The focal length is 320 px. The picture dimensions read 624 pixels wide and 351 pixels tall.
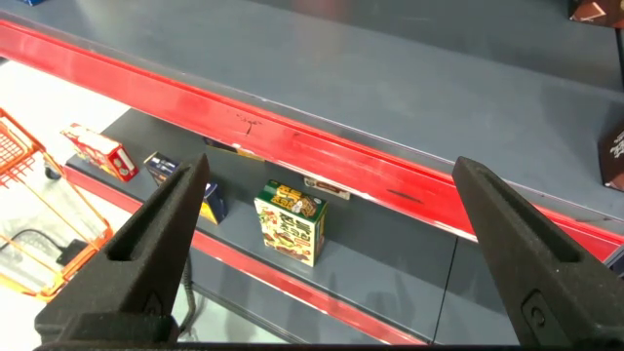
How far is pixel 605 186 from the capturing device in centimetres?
21.8

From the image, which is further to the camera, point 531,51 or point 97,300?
point 531,51

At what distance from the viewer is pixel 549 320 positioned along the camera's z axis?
0.246 feet

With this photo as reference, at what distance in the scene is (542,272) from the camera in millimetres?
77

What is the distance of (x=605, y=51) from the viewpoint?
314 millimetres

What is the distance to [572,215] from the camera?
0.208m

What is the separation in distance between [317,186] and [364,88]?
43.7cm

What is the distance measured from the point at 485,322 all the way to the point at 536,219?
0.582 metres

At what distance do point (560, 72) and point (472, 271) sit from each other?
0.425 m

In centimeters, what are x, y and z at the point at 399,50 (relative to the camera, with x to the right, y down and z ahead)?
(8.2, -11.8, 30.5)

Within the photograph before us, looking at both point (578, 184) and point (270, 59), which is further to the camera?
point (270, 59)

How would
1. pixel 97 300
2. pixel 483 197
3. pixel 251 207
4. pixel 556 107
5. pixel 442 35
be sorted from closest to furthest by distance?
pixel 97 300
pixel 483 197
pixel 556 107
pixel 442 35
pixel 251 207

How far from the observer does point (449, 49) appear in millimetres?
308

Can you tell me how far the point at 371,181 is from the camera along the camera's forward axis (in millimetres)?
248

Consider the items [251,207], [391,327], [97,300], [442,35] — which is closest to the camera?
[97,300]

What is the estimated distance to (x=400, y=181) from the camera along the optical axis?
23.8 centimetres

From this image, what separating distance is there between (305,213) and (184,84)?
27.3 centimetres

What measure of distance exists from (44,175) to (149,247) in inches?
70.47

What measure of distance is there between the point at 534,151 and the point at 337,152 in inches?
5.64

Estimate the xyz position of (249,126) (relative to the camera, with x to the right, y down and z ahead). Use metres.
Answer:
(-0.052, -0.040, 0.267)

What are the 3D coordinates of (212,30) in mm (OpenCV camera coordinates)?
(-98, -142, 317)

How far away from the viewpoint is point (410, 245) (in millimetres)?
634
